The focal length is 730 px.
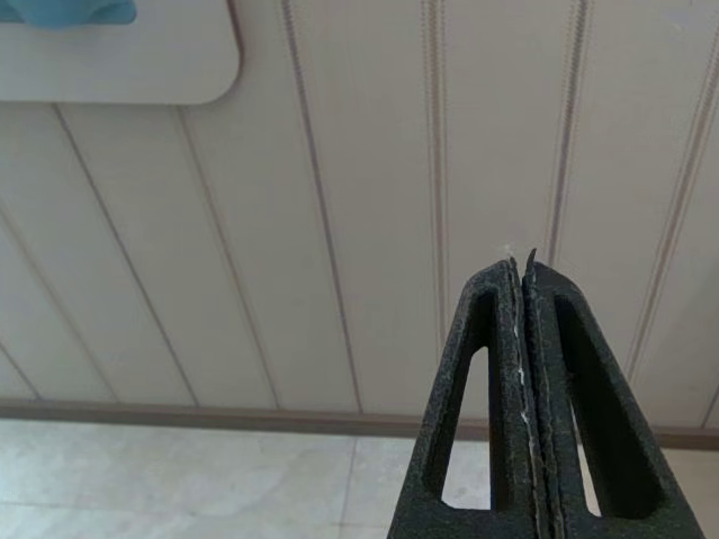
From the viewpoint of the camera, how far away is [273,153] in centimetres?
66.2

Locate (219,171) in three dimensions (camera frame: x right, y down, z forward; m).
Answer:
(-0.124, -0.088, 0.692)

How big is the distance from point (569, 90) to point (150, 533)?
2.730ft

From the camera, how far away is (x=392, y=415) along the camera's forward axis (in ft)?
3.31

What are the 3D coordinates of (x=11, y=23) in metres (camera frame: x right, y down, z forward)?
(-0.258, -0.184, 0.596)

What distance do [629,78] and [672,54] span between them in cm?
3.5

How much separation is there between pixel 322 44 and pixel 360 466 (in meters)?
0.66

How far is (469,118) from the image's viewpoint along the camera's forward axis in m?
0.59

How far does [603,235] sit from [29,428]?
3.137ft

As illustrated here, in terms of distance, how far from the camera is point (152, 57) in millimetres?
597

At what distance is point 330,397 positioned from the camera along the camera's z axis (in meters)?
0.99

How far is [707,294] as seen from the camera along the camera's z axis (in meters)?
0.71

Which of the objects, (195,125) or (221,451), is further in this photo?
(221,451)

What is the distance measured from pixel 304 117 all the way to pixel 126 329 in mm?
433

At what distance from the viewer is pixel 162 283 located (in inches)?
33.26

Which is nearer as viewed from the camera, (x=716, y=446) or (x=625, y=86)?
(x=625, y=86)

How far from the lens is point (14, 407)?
1161 mm

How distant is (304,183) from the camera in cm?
68.6

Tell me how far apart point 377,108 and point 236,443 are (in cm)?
67.0

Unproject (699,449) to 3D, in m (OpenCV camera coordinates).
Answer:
(0.481, 0.255, 0.972)

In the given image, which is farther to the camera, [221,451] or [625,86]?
[221,451]
